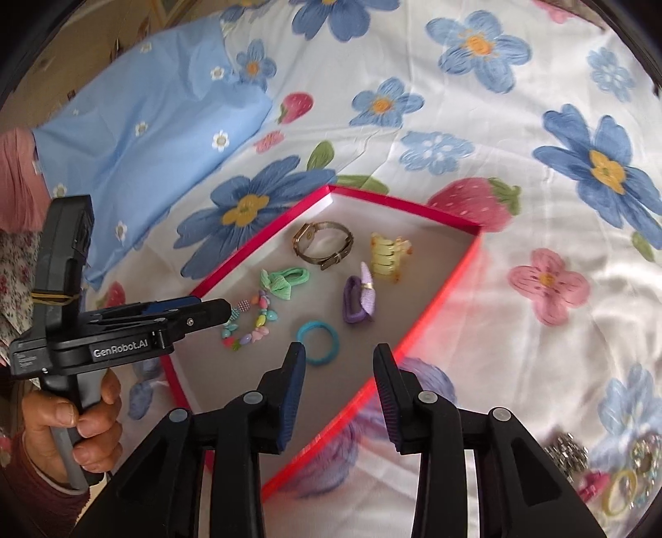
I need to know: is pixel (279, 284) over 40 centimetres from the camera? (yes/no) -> No.
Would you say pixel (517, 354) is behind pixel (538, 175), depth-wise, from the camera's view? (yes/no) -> No.
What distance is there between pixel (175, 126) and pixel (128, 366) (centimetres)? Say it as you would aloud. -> Fifty-eight centimetres.
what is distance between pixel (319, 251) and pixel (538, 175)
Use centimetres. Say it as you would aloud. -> Thirty-one centimetres.
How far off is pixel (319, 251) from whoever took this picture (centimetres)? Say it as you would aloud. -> Twenty-eight centimetres.
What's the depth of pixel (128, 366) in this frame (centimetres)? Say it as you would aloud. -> Twenty-one centimetres.
